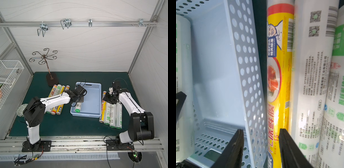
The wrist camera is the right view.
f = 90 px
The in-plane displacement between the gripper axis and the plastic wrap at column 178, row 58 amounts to 17.8 cm to the left and 4.1 cm up.
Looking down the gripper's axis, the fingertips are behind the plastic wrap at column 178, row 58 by 14.3 cm.
